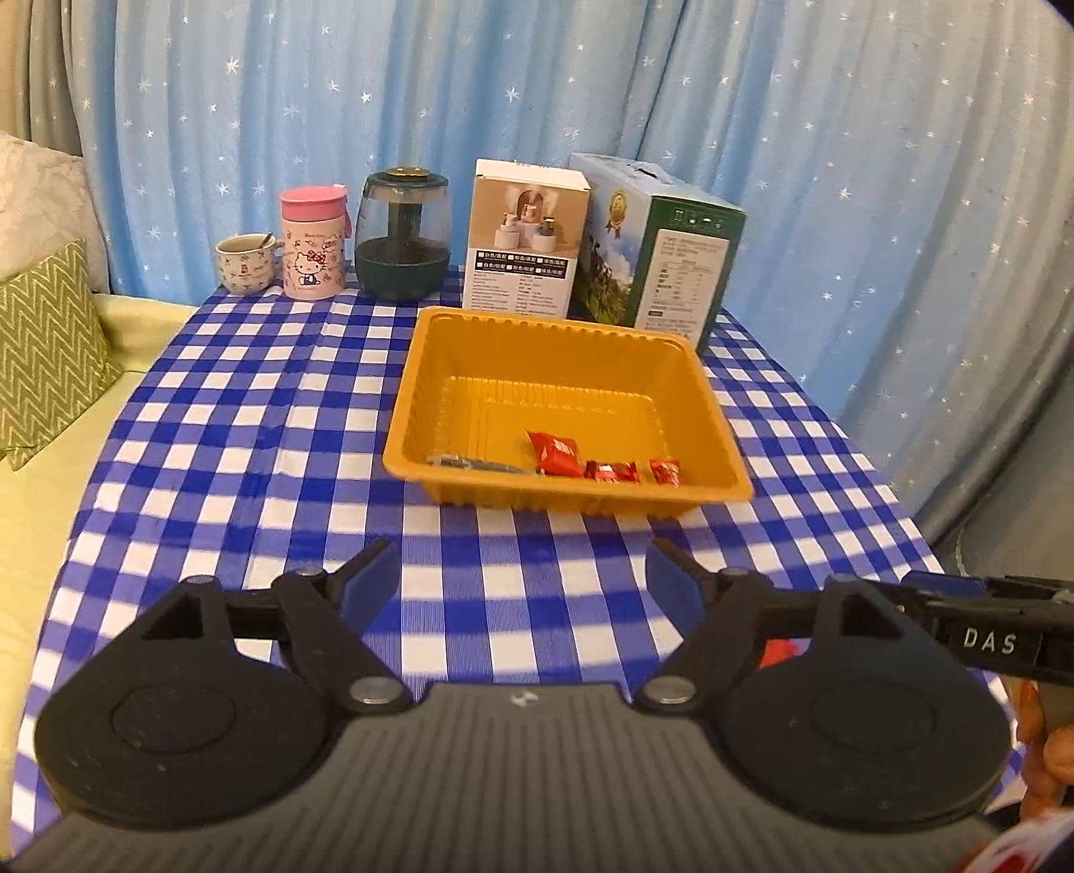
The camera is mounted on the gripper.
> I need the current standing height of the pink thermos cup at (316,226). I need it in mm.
Approx. 126 mm
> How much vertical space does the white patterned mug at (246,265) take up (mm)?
Approx. 61 mm
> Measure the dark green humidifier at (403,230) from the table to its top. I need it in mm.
Approx. 151 mm
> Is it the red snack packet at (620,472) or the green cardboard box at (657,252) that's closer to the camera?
The red snack packet
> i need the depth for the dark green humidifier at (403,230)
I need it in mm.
Approx. 562 mm
